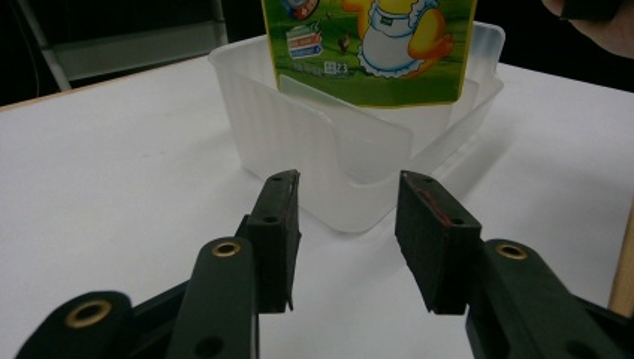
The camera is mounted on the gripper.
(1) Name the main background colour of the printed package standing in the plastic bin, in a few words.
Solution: Green
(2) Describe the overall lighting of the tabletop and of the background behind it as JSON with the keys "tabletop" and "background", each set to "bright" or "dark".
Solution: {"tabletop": "bright", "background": "dark"}
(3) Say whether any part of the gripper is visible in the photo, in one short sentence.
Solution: Yes, the gripper's two jaws are visible.
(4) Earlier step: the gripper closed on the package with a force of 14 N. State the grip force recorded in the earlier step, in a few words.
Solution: 14 N
(5) Say the depth of the container seen at column 329, row 153. A rough figure will do.
Solution: Around 173 millimetres.
